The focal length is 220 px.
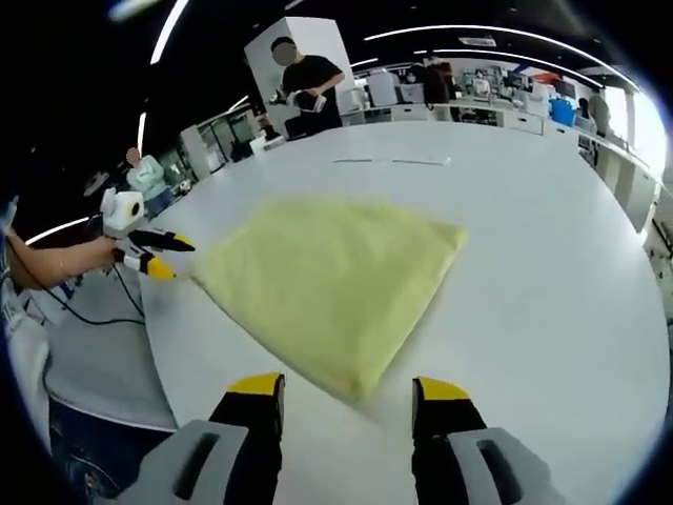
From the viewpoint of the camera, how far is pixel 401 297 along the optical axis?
18.3cm

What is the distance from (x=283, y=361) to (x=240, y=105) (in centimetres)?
607.9

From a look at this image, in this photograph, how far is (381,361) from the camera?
0.149 meters

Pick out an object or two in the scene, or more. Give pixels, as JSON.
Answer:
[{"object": "white table", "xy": [548, 274]}, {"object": "sleeve", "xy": [26, 352]}]

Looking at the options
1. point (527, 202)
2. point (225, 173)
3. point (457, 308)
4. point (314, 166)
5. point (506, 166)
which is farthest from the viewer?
point (225, 173)

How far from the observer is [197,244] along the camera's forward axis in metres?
0.421

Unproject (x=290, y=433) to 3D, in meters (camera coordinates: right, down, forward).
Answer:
(-0.038, 0.115, 0.124)

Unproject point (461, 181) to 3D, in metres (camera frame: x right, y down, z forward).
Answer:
(0.195, -0.151, 0.315)

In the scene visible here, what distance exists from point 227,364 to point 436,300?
7.85 inches

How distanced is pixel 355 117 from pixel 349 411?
3.167m

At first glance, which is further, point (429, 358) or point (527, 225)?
point (527, 225)

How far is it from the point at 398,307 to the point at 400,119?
8.098 ft

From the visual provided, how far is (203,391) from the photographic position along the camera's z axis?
0.533ft

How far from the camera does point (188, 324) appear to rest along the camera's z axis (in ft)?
0.773

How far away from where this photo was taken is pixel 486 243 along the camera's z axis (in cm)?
20.2

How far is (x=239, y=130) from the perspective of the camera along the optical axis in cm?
424.7

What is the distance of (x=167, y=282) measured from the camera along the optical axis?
0.344 m

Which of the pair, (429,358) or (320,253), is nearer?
(429,358)
